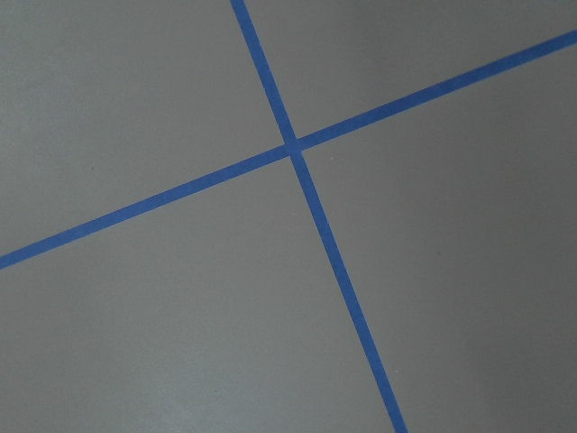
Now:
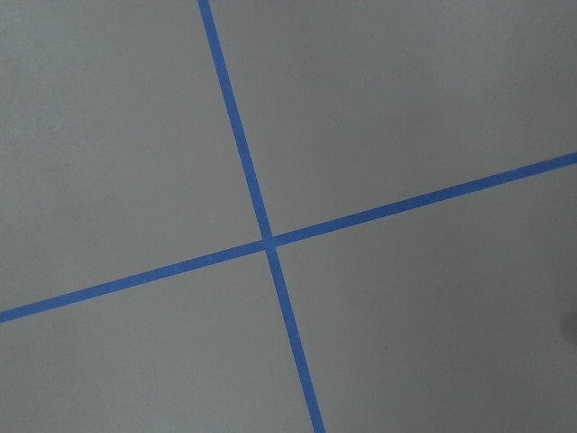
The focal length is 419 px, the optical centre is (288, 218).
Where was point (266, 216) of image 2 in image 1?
[287, 116]
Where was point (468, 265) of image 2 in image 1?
[528, 149]
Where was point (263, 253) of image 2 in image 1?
[287, 159]
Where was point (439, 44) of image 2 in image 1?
out of view
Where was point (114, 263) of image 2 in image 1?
[118, 189]
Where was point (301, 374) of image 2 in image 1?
[344, 292]
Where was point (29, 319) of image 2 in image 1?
[30, 263]
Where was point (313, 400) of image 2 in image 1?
[359, 319]
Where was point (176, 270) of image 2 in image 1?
[189, 189]
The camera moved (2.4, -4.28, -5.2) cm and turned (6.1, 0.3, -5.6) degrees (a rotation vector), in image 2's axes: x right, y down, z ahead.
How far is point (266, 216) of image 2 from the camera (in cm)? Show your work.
Match in image 1: (287, 116)
Lens distortion: small
With the camera's turn undone = (287, 116) rotated by (-6.1, -0.3, 5.6) degrees = (292, 162)
Shift in y = 162 - 216 = -54 px
Pixels from centre = 162 - 218 = -56 px
Depth = (focal length * move down - pixels from centre * move ahead) / shift = (419 * (-4.28) - (-56) * (-5.2)) / (-54) = (-1793.32 - 291.2) / (-54) = -2084.52 / (-54) = 38.6 cm
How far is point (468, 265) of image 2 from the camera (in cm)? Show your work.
Match in image 1: (528, 149)
Lens distortion: small
With the camera's turn undone = (528, 149) rotated by (-6.1, -0.3, 5.6) degrees = (526, 218)
Shift in x = 526 - 468 = 58 px
Pixels from centre = 526 - 288 = 238 px
Depth = (focal length * move right - pixels from centre * move ahead) / shift = (419 * 2.4 - 238 * (-5.2)) / 58 = (1005.6 - (-1237.6)) / 58 = 2243.2 / 58 = 38.7 cm
